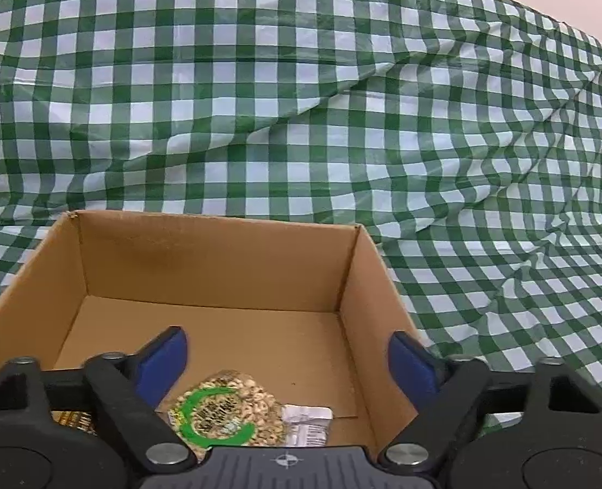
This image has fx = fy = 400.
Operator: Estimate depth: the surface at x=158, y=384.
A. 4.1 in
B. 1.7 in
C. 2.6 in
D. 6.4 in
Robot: A
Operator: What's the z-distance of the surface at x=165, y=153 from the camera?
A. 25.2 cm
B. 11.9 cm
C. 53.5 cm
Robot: C
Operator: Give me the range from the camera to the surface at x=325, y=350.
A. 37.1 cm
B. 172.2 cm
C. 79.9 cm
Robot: A
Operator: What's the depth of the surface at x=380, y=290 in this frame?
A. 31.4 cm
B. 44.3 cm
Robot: A
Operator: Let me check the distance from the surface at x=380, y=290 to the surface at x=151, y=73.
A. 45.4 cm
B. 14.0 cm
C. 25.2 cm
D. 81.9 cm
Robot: A
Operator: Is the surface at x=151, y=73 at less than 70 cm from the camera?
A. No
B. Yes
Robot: B
